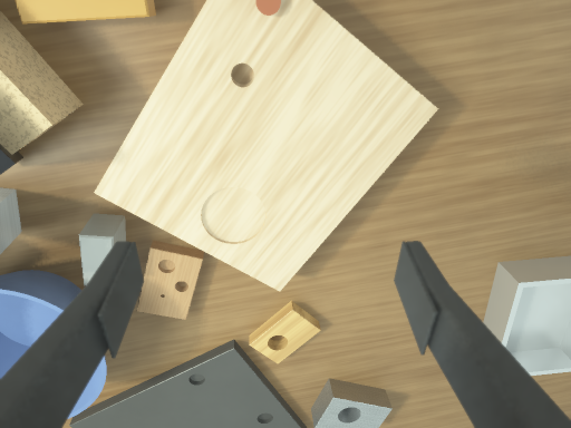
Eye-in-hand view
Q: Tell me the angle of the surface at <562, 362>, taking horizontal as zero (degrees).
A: 88
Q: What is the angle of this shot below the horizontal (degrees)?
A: 62
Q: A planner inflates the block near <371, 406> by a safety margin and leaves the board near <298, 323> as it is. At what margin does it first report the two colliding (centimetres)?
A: 7.4
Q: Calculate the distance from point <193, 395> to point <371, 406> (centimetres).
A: 20.1
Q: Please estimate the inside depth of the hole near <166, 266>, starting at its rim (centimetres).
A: 0.5
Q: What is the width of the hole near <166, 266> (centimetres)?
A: 1.5
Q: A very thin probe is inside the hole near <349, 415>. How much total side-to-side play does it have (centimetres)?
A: 2.7
